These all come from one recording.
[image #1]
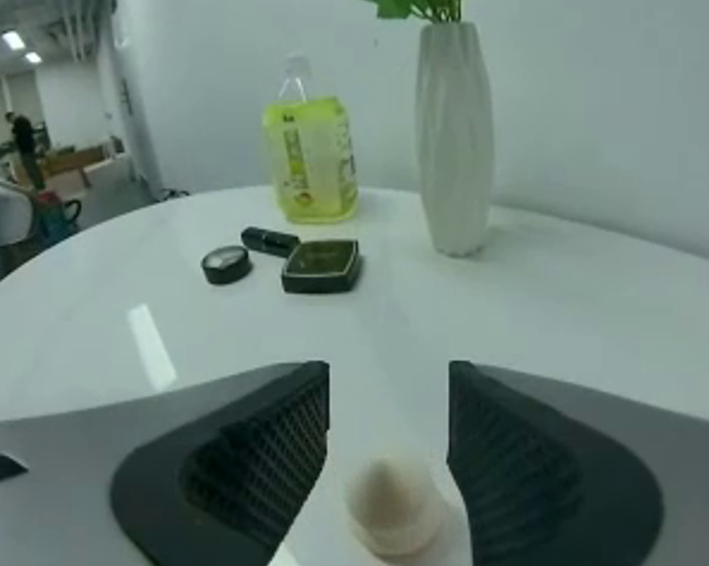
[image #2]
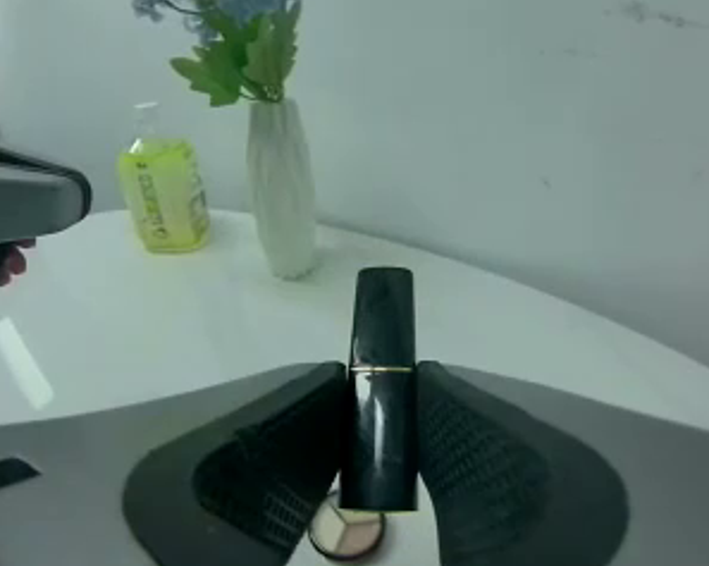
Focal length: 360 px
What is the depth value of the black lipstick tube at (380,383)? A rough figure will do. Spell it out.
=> Five inches
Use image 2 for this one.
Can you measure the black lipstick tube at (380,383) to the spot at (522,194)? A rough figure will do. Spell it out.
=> Fourteen inches
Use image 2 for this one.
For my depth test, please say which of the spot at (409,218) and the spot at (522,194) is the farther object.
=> The spot at (409,218)
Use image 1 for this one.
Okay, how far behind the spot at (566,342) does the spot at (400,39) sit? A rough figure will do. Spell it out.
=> Eight inches
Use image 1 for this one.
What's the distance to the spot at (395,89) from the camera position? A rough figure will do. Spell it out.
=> Nineteen inches
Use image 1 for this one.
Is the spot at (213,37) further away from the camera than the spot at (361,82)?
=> Yep
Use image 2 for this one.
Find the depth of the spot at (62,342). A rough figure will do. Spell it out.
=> Fourteen inches
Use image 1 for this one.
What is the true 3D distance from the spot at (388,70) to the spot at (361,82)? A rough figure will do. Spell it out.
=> Three inches
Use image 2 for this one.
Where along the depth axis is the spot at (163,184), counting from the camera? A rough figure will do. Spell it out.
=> Seventeen inches
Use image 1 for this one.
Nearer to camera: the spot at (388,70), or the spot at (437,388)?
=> The spot at (437,388)
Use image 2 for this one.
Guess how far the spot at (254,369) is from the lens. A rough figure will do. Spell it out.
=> Fourteen inches
